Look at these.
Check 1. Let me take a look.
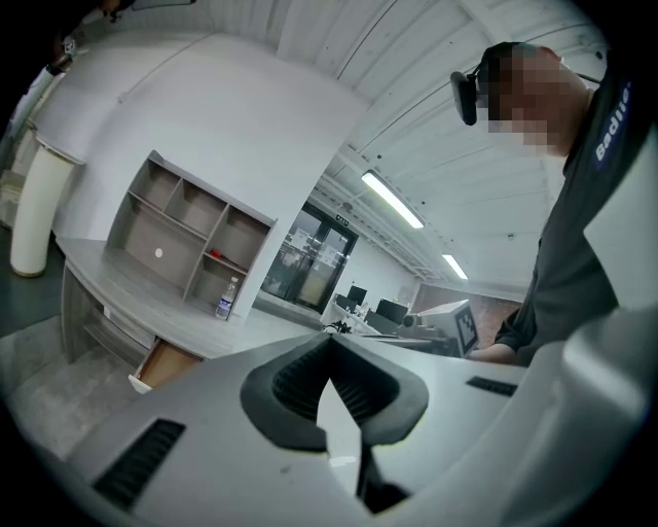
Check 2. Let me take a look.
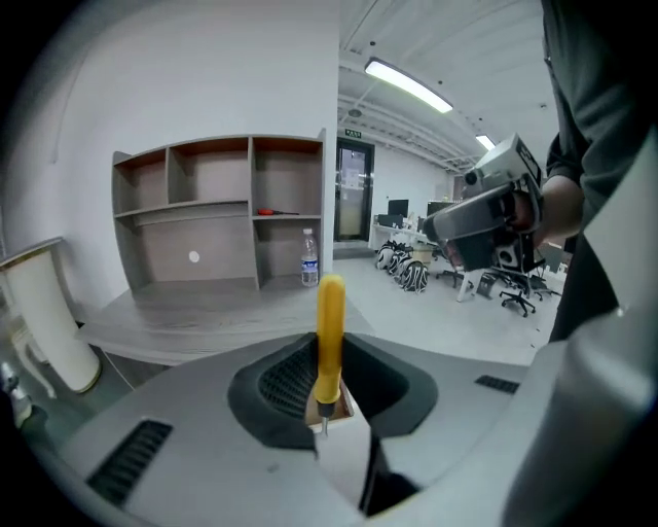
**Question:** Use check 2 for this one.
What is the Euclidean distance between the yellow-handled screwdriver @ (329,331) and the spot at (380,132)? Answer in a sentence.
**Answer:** The straight-line distance between the yellow-handled screwdriver @ (329,331) and the spot at (380,132) is 381 cm.

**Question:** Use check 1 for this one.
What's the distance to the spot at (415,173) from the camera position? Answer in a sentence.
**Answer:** Looking through the camera, the spot at (415,173) is about 173 cm away.

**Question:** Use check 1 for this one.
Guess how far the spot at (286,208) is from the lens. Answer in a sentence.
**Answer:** The distance between the lens and the spot at (286,208) is 90 cm.

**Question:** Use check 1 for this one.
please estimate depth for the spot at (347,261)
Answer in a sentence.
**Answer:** From where the picture was taken, the spot at (347,261) is about 397 cm away.

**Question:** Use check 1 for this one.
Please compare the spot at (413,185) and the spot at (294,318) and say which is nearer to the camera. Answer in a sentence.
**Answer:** Measured from the camera, the closer of the spot at (413,185) and the spot at (294,318) is the spot at (413,185).

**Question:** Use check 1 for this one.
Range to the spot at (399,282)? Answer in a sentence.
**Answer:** The estimated depth of the spot at (399,282) from the camera is 467 cm.

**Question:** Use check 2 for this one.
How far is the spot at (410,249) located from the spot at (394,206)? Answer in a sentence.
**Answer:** Going straight from the spot at (410,249) to the spot at (394,206) covers 109 cm.

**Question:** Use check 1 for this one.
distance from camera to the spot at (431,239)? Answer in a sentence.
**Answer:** In camera coordinates, the spot at (431,239) has a depth of 269 cm.

